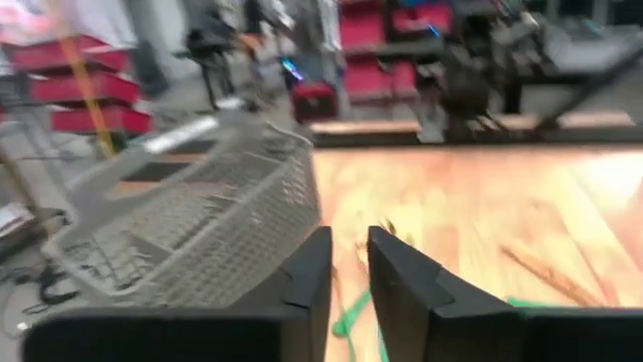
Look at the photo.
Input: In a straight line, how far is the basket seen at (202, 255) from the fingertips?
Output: The basket seen at (202, 255) is 26.4 cm away.
